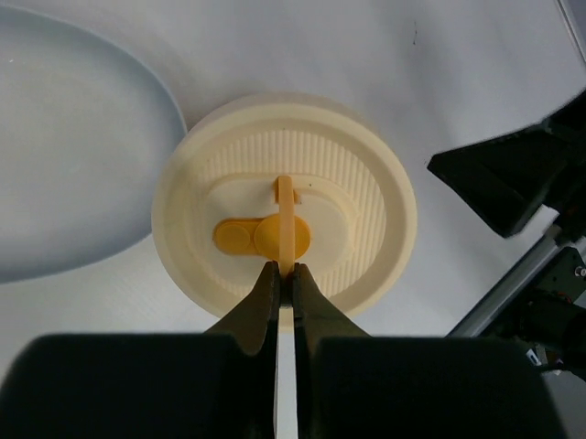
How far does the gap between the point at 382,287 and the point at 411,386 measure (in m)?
0.141

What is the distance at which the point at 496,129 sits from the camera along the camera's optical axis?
1.322 feet

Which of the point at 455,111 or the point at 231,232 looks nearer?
the point at 231,232

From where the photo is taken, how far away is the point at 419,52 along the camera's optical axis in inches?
14.17

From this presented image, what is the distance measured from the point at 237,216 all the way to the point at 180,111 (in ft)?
0.522

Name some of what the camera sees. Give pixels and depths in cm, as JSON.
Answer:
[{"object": "white dish", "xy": [64, 183], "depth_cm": 28.3}, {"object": "lid", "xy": [366, 229], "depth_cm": 16.1}]

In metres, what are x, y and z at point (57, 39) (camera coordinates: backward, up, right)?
(-0.252, 0.131, -0.170)

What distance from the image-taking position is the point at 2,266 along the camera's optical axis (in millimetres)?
266

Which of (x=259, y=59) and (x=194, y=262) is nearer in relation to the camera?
(x=194, y=262)

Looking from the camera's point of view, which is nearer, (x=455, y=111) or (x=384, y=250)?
(x=384, y=250)

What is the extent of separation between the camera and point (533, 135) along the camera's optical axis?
0.198m

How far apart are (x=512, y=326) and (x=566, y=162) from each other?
33.8 centimetres

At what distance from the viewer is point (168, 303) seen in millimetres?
327

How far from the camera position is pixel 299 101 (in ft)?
0.439

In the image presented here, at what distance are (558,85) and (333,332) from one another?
49.4 centimetres

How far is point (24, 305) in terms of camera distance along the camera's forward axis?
292 mm

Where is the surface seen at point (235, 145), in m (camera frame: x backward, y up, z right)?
(-0.142, 0.031, -0.023)

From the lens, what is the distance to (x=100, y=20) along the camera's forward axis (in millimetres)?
276
